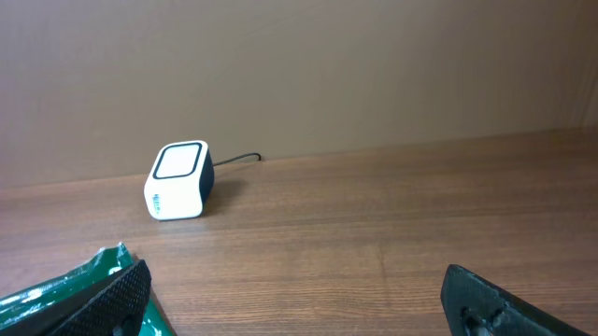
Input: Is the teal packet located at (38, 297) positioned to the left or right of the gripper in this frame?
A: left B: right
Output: A
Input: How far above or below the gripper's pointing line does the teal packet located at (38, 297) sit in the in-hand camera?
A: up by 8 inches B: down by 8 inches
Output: B
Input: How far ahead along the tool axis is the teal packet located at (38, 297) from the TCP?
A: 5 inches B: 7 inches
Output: B
